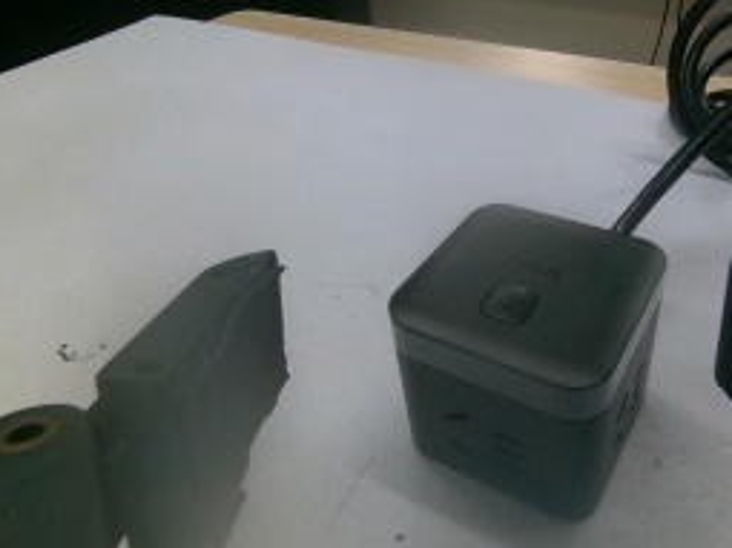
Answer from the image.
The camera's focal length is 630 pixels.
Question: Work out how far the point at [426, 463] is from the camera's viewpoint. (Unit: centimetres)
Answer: The point at [426, 463] appears at a camera distance of 18.9 cm.

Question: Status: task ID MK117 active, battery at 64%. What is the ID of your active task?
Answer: MK117

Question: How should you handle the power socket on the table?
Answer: Grip its sides, and don't pull the cable.

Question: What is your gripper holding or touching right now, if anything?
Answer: Nothing that can be seen.

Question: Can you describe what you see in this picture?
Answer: A dark grey cube-shaped power socket with a button on top and a black cable sits on a white surface, with a dark gripper finger at the lower left.

